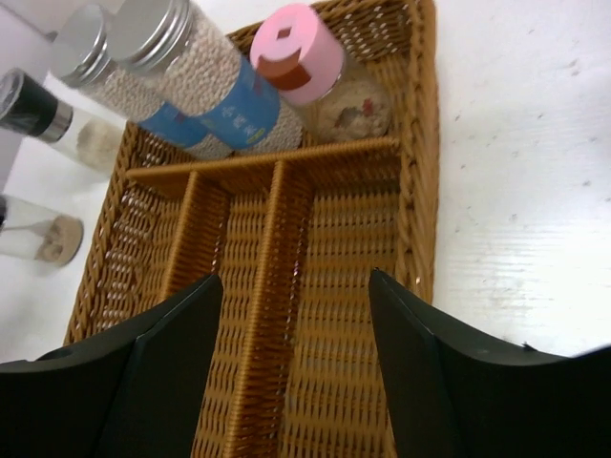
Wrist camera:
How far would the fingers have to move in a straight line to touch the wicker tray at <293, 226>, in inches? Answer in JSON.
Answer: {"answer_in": 5.0}
